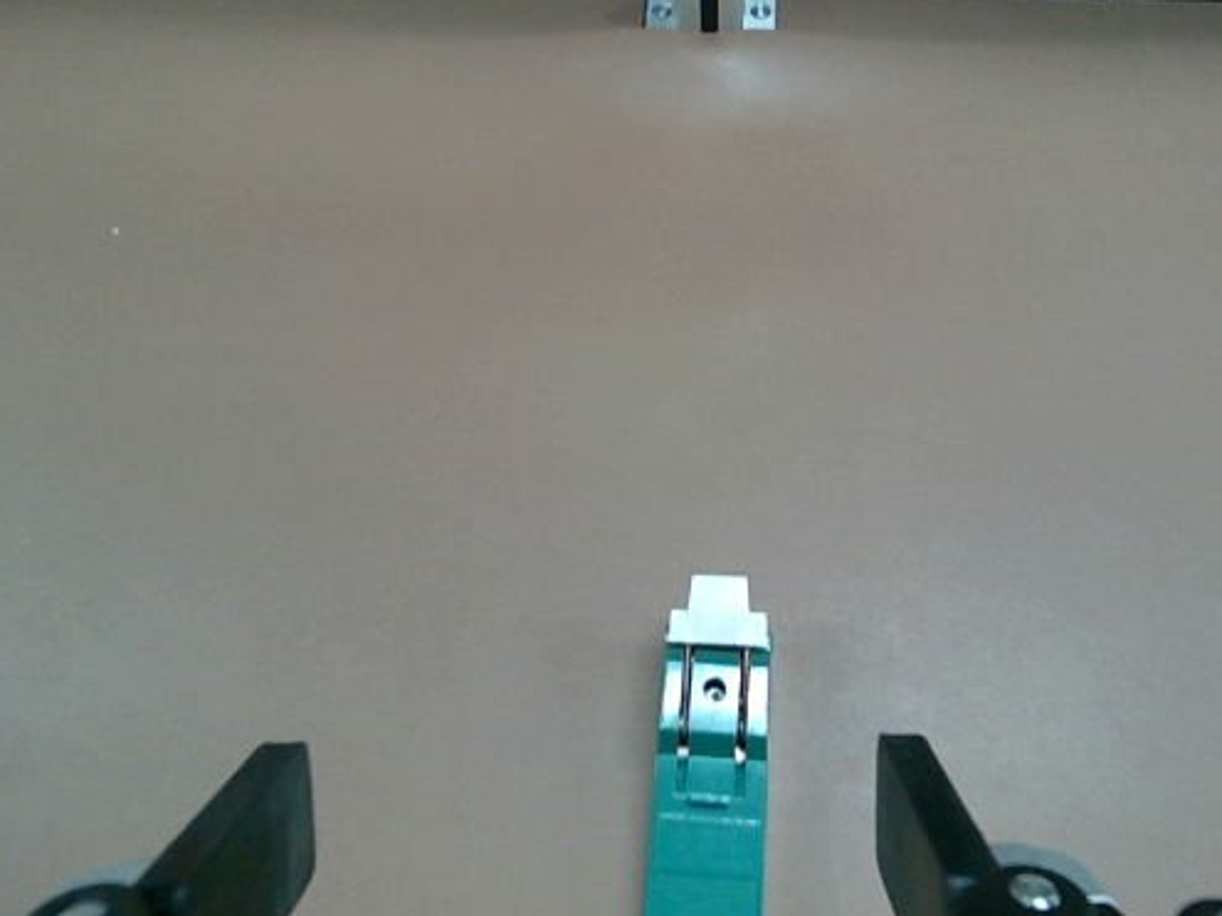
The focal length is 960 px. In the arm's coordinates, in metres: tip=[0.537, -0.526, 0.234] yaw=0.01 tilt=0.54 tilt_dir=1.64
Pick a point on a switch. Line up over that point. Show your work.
Switch: pixel (709, 808)
Spot straight below the gripper: (659, 807)
Offset right in the picture ≈ 0.018 m
Offset up in the picture ≈ -0.001 m
Picture right, in the arm's axes = (cos(yaw), sin(yaw)) = (cos(0.01), sin(0.01)) = (1.000, 0.010)
Picture up, in the arm's axes = (-sin(yaw), cos(yaw)) = (-0.010, 1.000)
Move = offset right × picture right + offset up × picture up = 0.018 × (1.000, 0.010) + (-0.001) × (-0.010, 1.000) = (0.018, -0.001) m
Target = tip + move = (0.537, -0.526) + (0.018, -0.001) = (0.555, -0.527) m
Distance to move = √(0.018² + (-0.001)²) = 0.018 m
Already lined up (within 0.02 m)? 0.018 < 0.02, so yes
